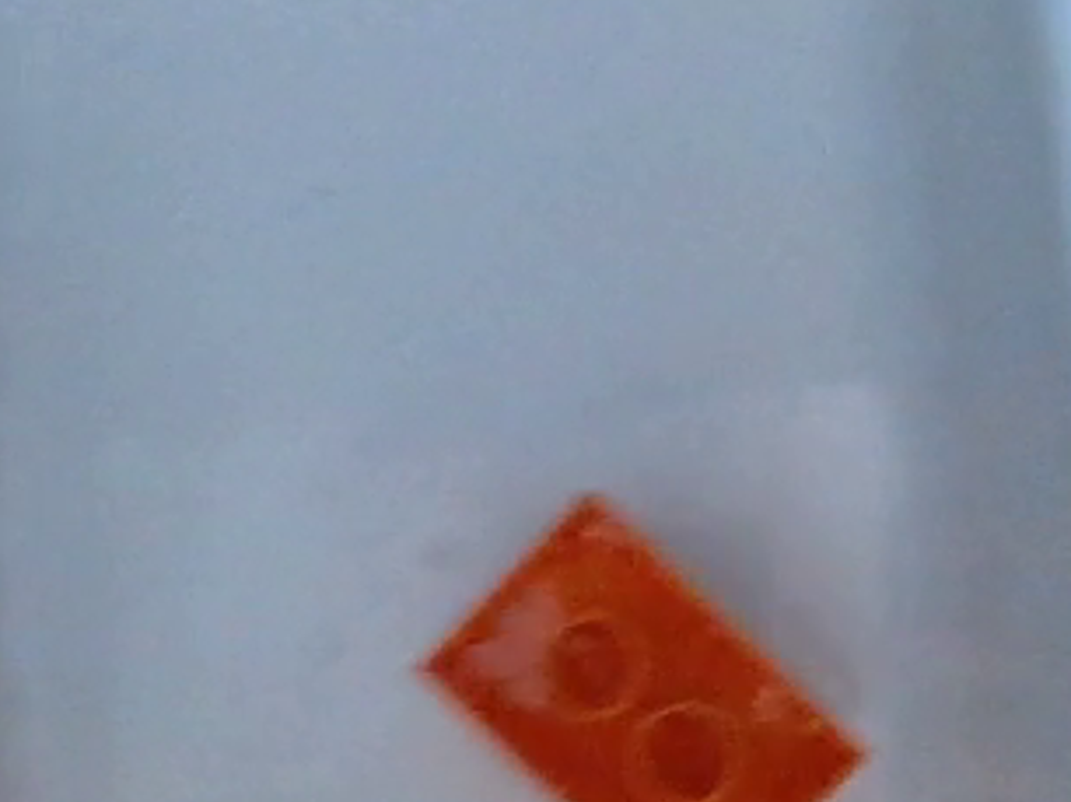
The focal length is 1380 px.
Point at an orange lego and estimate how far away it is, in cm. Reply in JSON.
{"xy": [600, 667], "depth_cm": 17.1}
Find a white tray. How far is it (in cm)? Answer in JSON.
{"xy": [162, 162], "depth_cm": 19.7}
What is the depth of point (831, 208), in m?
0.192
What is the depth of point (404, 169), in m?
0.195
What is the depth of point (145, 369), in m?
0.197
